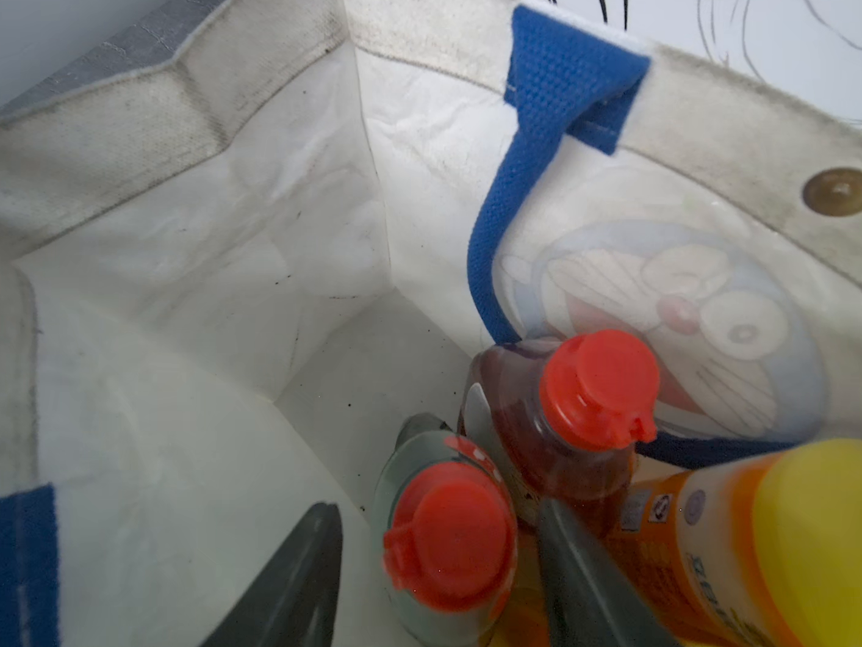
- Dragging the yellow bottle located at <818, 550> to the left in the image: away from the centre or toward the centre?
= toward the centre
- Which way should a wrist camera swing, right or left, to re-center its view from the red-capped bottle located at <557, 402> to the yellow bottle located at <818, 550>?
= right
